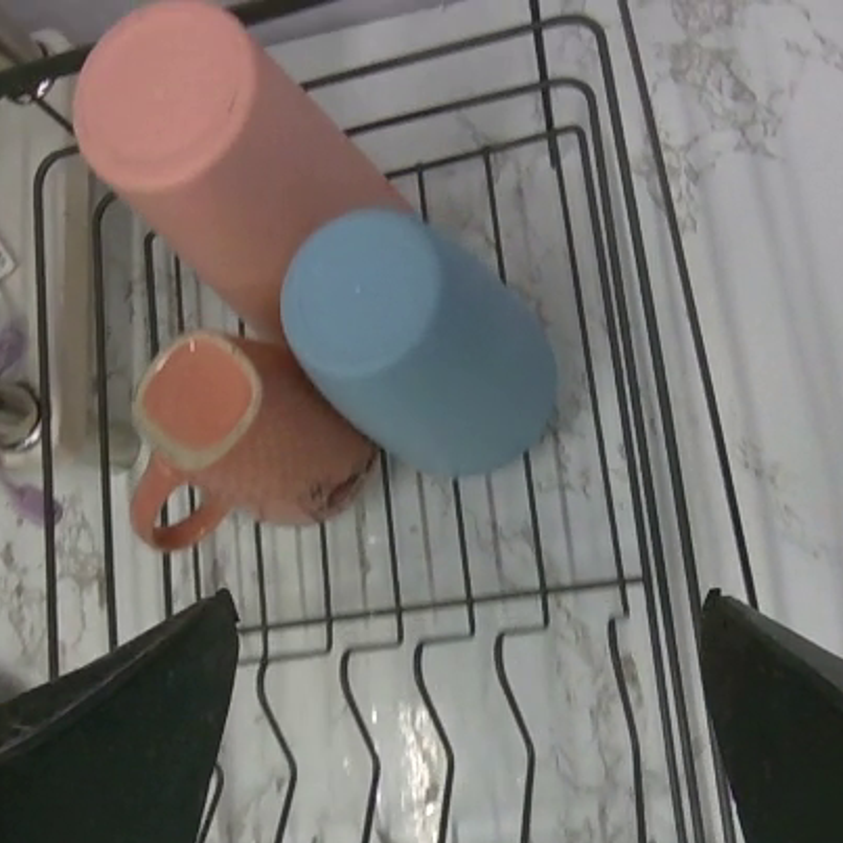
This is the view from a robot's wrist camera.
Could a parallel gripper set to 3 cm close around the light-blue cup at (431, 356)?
No

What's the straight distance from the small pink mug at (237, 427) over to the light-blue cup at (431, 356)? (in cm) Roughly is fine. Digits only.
7

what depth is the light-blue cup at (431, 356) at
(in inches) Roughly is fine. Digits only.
9

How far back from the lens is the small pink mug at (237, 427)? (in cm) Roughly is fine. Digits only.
26

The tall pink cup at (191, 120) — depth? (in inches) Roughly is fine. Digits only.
9

